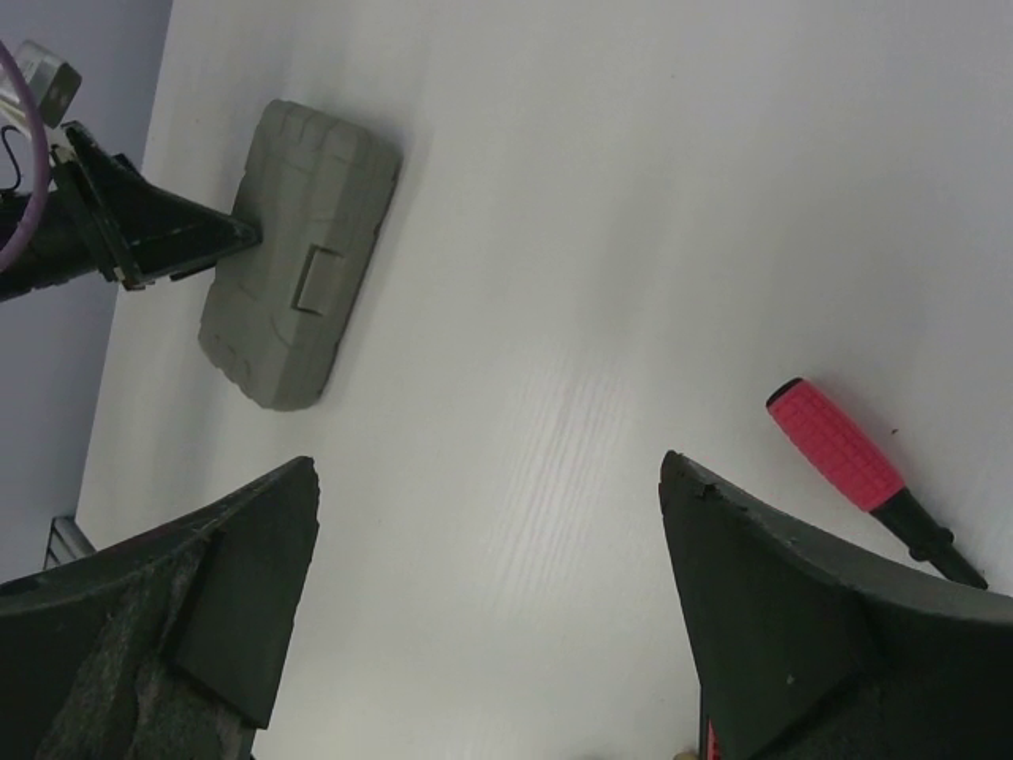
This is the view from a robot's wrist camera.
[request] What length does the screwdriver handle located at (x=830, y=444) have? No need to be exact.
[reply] 6 centimeters.
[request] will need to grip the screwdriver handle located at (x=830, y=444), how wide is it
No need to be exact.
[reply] 2 centimeters.
